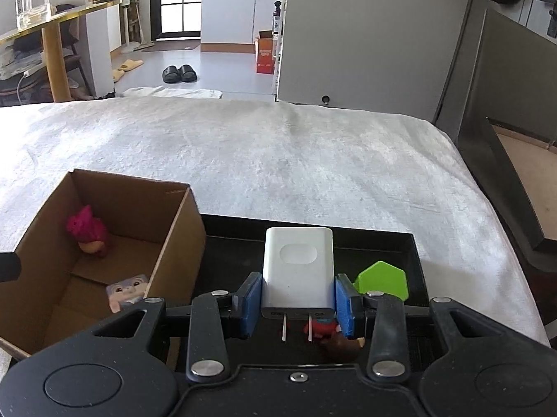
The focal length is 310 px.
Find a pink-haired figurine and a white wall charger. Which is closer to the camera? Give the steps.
Pink-haired figurine: at (88, 233), depth ≈ 25.4 cm
White wall charger: at (298, 268), depth ≈ 13.3 cm
Comparison: 13.3 < 25.4
Closer to the camera: white wall charger
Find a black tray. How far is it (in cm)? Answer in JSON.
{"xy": [373, 241], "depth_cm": 35.0}
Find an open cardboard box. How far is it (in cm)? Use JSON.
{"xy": [179, 239], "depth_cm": 24.0}
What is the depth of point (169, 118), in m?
0.576
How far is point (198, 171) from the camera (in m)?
0.458
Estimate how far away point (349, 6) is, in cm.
123.2
